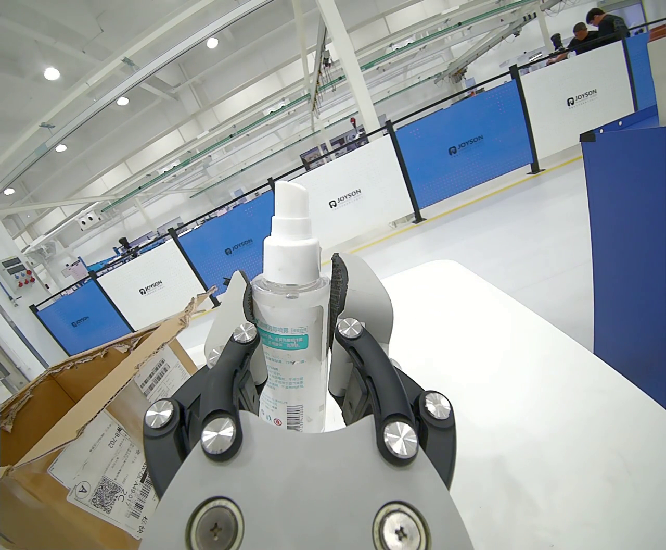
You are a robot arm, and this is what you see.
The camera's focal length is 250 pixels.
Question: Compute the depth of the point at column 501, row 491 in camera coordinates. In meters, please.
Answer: Roughly 0.169 meters from the viewpoint.

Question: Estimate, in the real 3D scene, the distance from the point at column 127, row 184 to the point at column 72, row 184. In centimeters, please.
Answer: About 95.0 centimeters.

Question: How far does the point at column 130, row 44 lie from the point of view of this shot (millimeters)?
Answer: Looks like 3048 millimeters.

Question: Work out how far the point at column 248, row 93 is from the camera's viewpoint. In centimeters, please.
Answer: Roughly 464.3 centimeters.

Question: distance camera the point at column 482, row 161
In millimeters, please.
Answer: 2776 millimeters or so.

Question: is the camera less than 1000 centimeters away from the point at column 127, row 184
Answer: yes

